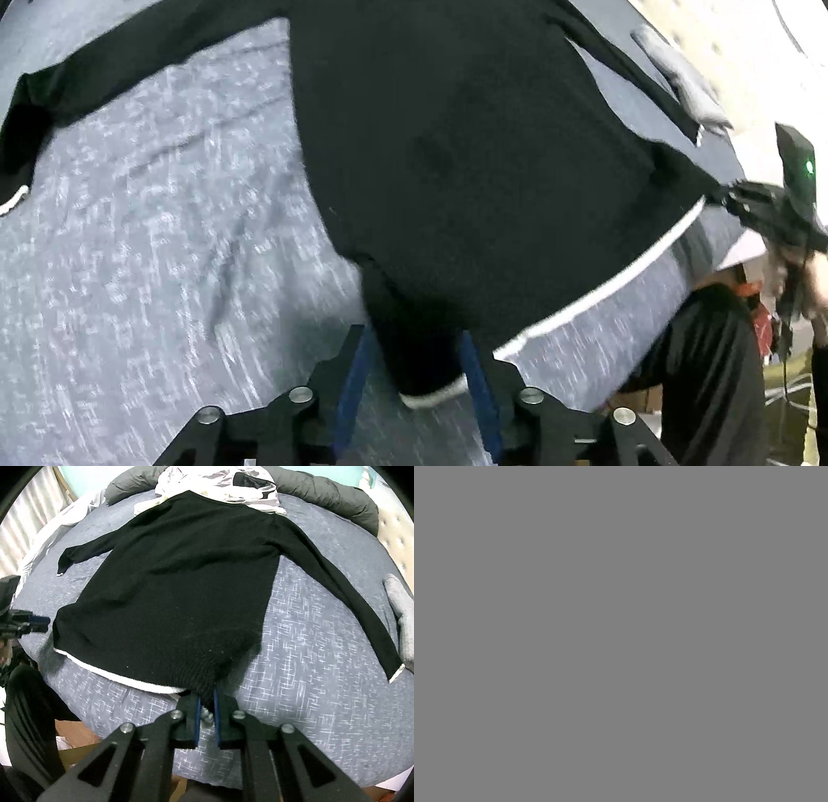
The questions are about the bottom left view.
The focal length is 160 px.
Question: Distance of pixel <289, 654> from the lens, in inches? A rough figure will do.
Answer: 8

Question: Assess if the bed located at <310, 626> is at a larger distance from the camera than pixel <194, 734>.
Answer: yes

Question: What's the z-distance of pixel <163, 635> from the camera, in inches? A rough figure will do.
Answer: 8

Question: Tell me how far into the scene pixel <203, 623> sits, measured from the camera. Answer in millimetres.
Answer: 216

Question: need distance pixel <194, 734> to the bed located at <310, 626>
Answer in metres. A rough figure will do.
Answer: 0.24

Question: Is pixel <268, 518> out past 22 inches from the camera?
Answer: no

